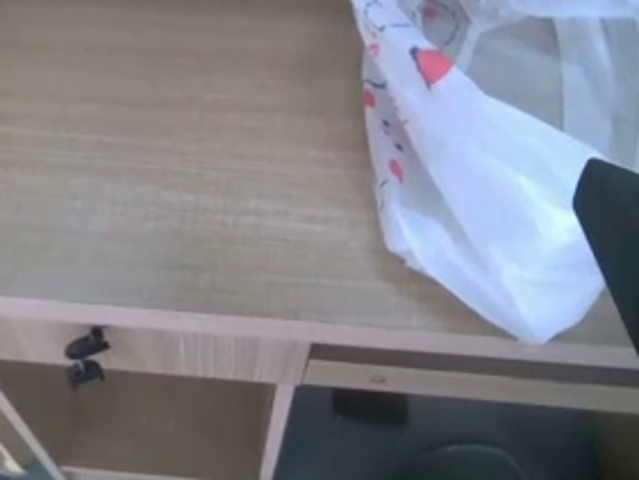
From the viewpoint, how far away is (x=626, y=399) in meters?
0.57

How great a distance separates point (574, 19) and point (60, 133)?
372 millimetres

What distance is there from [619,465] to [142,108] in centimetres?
85.3

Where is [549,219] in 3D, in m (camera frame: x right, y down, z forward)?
(0.111, -0.010, 0.387)

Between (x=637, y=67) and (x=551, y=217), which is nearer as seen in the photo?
(x=551, y=217)

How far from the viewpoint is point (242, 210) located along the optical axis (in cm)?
46.6

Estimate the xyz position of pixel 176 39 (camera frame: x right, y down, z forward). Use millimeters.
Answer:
(-105, -146, 537)

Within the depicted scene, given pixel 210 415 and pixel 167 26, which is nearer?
pixel 167 26

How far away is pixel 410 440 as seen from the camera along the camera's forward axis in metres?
1.10

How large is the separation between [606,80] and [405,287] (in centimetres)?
22.0

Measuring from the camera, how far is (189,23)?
547 mm

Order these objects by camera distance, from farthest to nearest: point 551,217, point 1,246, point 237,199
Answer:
point 237,199, point 1,246, point 551,217

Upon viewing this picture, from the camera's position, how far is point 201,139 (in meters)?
0.49

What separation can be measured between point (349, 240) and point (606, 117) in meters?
0.20

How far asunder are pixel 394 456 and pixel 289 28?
2.338ft

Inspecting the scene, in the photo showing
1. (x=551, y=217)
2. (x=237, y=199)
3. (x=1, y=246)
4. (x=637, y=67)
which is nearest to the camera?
(x=551, y=217)

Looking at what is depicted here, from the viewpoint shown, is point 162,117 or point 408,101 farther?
point 162,117

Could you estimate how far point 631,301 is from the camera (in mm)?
122

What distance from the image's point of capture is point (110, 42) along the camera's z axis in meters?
0.53

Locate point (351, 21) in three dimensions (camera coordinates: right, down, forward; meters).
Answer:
(0.023, -0.164, 0.570)

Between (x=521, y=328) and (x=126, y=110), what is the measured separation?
0.930 feet

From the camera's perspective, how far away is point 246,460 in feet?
3.09

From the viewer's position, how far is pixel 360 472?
42.03 inches
